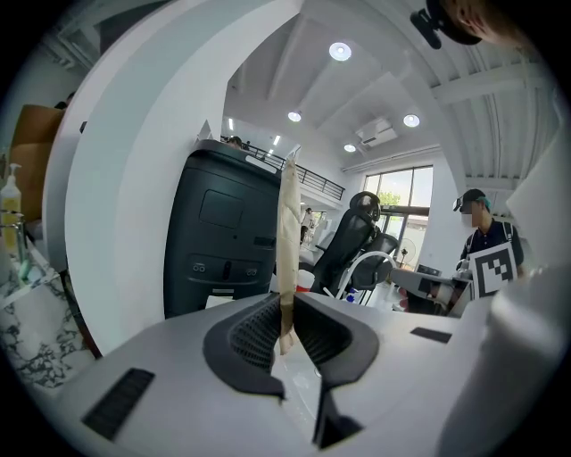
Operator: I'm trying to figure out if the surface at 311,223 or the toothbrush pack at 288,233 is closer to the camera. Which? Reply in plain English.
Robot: That's the toothbrush pack at 288,233.
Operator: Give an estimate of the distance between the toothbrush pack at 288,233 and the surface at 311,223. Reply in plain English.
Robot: Roughly 5.28 metres.
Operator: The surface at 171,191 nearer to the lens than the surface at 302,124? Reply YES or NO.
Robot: YES
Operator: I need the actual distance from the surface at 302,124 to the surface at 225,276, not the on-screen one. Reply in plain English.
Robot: 6.09 metres or so.
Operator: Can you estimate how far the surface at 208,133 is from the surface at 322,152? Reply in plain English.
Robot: They're about 5.01 metres apart.
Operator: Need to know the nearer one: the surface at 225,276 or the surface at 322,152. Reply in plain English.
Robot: Looks like the surface at 225,276.
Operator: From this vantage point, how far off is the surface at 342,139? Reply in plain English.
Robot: Maybe 4.74 metres.
